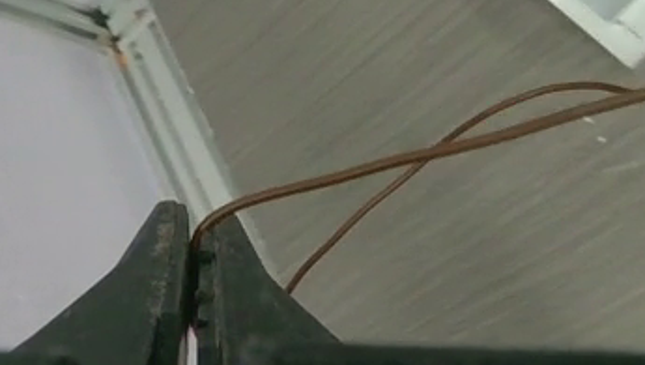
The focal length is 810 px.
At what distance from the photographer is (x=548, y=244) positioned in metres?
0.522

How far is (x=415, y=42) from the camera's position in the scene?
0.580 metres

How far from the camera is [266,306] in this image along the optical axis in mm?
95

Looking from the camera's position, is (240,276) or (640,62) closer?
(240,276)

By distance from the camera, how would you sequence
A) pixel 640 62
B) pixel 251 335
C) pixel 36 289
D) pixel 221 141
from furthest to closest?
pixel 221 141 → pixel 36 289 → pixel 640 62 → pixel 251 335

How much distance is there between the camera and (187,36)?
0.696 metres

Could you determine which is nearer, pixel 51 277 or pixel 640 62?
pixel 640 62

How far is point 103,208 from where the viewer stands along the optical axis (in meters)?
0.664

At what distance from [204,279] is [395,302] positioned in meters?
0.475

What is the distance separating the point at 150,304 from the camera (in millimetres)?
94

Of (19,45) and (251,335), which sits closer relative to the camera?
(251,335)

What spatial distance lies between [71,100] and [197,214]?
0.520ft

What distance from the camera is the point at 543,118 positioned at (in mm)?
519

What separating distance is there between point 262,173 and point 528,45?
0.721ft

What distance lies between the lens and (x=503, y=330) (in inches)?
20.87

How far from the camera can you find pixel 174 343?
87mm

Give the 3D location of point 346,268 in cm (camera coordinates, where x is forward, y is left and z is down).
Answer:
(59.2, -1.5, 6.1)

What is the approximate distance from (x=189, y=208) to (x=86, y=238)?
0.342 ft

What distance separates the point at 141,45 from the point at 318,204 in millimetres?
257

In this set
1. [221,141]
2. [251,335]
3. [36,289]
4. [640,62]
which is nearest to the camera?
[251,335]

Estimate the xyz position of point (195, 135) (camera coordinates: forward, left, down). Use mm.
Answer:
(685, 110, -40)

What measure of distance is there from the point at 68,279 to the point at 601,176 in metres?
0.365

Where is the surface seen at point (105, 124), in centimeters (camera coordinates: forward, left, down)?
(73.5, 20.4, -5.4)
